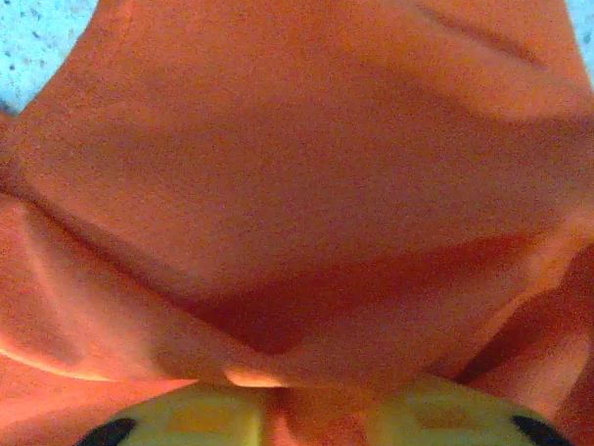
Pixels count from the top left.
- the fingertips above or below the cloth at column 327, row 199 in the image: Below
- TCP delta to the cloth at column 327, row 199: Right: 0.2 centimeters, up: 3.7 centimeters, forward: 2.4 centimeters
